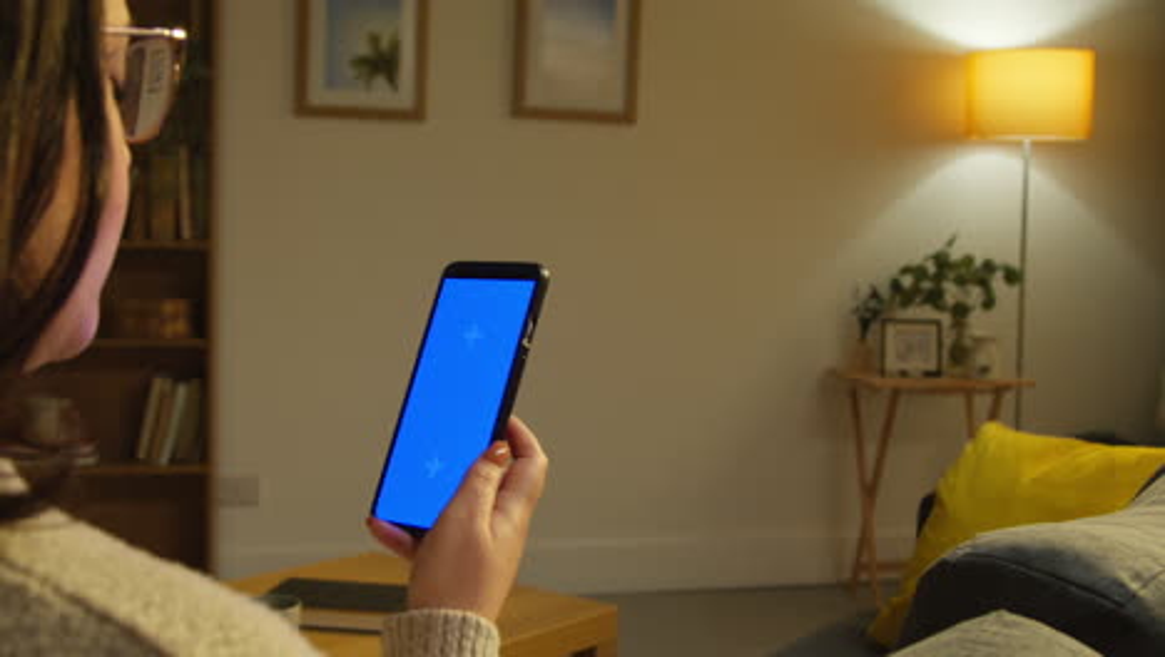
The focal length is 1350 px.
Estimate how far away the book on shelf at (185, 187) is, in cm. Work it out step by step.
Endpoints: (184, 145), (186, 241)
Actual span ≈ 26.8 cm
Span in pixels = √((186 − 184)² + (241 − 145)²) = 96 px
Distance = focal length × actual span ÷ span in pixels = 1350 × 26.8 ÷ 96 = 376.9 cm
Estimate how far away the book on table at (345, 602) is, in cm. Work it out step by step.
Endpoints: (266, 594), (405, 603)
Actual span ≈ 21.9 cm
Span in pixels = √((405 − 266)² + (603 − 594)²) = 139 px
Distance = focal length × actual span ÷ span in pixels = 1350 × 21.9 ÷ 139 = 212.7 cm
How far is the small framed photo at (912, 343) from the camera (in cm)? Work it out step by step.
Endpoints: (880, 346), (943, 346)
Actual span ≈ 19.8 cm
Span in pixels = 943 − 880 = 63 px
Distance = focal length × actual span ÷ span in pixels = 1350 × 19.8 ÷ 63 = 424.3 cm
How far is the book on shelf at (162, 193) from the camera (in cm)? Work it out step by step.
Endpoints: (162, 154), (162, 242)
Actual span ≈ 24.4 cm
Span in pixels = 242 − 154 = 88 px
Distance = focal length × actual span ÷ span in pixels = 1350 × 24.4 ÷ 88 = 374.3 cm
